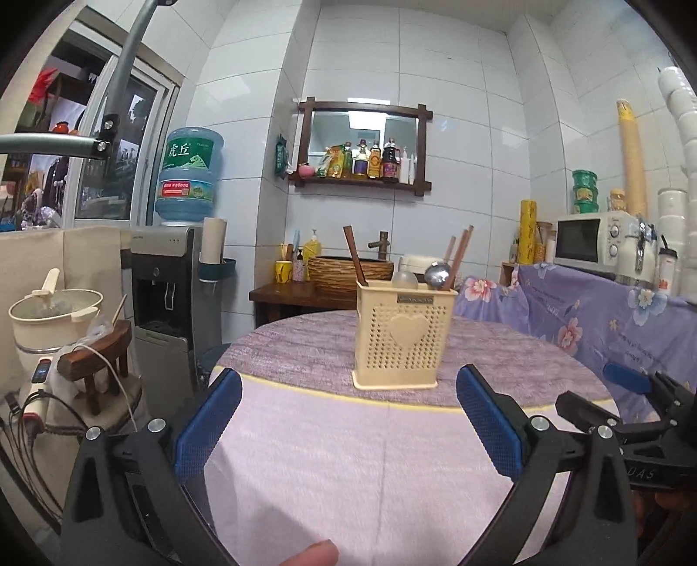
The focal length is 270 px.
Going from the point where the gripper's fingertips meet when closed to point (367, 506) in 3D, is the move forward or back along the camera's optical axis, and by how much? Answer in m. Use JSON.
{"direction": "forward", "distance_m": 0.042}

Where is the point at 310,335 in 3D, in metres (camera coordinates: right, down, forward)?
(-0.086, 0.095, 0.587)

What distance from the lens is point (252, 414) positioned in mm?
290

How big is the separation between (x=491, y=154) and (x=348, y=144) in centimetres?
86.4

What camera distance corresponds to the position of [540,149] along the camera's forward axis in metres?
1.137

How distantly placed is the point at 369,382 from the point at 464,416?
148 mm

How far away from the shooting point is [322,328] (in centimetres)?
63.7

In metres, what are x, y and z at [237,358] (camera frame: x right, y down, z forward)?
(-0.197, 0.116, 0.431)

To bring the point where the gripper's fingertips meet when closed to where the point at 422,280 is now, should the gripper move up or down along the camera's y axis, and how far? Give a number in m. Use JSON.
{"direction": "up", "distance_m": 0.081}

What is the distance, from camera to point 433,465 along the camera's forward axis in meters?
0.223

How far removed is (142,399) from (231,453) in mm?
1115

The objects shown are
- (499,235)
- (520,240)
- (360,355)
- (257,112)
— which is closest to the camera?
(360,355)

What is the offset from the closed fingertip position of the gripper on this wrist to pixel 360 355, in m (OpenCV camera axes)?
(0.016, 0.053, 0.240)

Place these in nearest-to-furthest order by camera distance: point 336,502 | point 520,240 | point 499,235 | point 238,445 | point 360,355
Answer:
point 336,502 → point 238,445 → point 360,355 → point 520,240 → point 499,235

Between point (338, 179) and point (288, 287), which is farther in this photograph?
point (338, 179)

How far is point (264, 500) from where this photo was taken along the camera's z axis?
16.9 centimetres

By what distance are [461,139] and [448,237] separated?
2.031ft

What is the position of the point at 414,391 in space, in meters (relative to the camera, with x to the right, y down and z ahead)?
(0.099, 0.150, 0.379)

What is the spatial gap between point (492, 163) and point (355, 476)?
169.0 cm

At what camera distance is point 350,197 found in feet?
4.586

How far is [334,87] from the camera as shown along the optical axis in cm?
127.7

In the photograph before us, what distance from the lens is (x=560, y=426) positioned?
0.246m

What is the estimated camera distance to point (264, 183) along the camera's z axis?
104.9cm

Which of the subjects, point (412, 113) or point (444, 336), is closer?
point (444, 336)

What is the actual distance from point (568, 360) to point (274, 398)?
629 millimetres

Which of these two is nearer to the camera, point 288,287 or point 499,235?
point 288,287

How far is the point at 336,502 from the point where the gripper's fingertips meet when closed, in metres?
0.151
